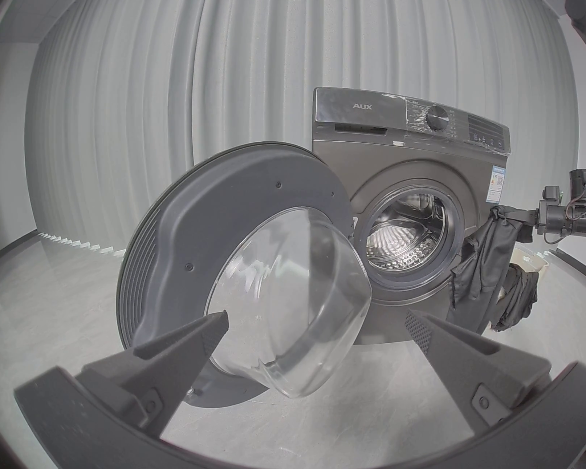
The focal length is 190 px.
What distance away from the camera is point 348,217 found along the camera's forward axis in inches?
15.52

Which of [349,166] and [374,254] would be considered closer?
[349,166]

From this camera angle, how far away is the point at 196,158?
3.054ft

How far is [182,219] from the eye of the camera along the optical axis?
0.154 metres

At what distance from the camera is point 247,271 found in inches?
8.57

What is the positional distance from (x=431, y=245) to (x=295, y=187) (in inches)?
24.24

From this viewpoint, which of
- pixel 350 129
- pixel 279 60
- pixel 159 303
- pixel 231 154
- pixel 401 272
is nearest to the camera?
pixel 159 303

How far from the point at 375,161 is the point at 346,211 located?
0.155 metres

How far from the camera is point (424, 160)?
386 millimetres

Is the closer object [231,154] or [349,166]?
[231,154]

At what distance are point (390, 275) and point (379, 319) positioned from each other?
168 millimetres

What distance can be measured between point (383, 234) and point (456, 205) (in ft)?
1.266

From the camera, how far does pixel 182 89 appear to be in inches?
30.63

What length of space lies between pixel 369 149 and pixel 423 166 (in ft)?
0.522

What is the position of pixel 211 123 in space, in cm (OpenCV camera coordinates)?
(-45.1, -58.0, 87.2)

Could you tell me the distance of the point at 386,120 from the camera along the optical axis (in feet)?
1.152

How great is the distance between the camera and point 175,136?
0.890 metres

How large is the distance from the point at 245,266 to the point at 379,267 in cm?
54.1

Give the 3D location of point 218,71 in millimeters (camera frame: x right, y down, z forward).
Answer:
(-419, -839, 749)

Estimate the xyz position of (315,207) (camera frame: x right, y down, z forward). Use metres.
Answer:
(0.036, -0.042, 0.295)

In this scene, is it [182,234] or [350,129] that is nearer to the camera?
[182,234]

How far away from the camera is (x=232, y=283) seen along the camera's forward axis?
210 millimetres

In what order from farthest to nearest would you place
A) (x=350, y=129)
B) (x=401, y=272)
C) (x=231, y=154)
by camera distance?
1. (x=401, y=272)
2. (x=350, y=129)
3. (x=231, y=154)
